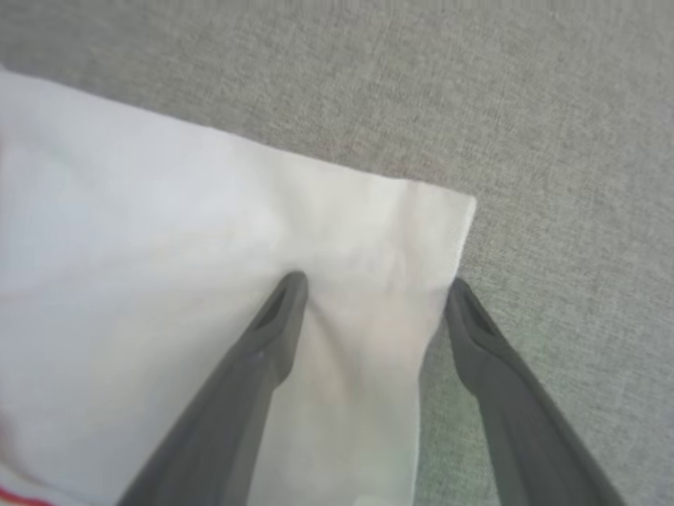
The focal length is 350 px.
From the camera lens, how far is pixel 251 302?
0.094 metres

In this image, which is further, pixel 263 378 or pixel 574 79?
pixel 574 79

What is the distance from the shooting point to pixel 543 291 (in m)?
0.100

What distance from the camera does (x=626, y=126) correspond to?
0.356 ft

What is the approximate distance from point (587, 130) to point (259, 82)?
10.4 centimetres

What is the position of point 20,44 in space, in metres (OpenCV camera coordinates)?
(-0.079, -0.052, 0.087)

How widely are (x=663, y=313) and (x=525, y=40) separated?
101mm

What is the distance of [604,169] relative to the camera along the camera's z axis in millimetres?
106

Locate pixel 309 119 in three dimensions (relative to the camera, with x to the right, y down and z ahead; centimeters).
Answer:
(-0.7, -3.6, 9.4)

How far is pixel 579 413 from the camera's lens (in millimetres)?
99

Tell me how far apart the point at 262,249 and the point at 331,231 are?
1.9 centimetres

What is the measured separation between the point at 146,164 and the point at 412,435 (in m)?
0.100

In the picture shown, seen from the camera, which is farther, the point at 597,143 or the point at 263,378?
the point at 597,143

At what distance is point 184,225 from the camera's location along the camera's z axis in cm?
9.0

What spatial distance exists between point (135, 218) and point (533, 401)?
9.9 cm

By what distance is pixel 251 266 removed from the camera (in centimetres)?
9.3

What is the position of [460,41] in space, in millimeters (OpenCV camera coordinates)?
(38, -65, 102)

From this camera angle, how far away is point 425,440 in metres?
0.094

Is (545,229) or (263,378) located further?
(545,229)

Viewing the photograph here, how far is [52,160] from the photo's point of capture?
88 mm

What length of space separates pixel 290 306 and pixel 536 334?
0.238 ft
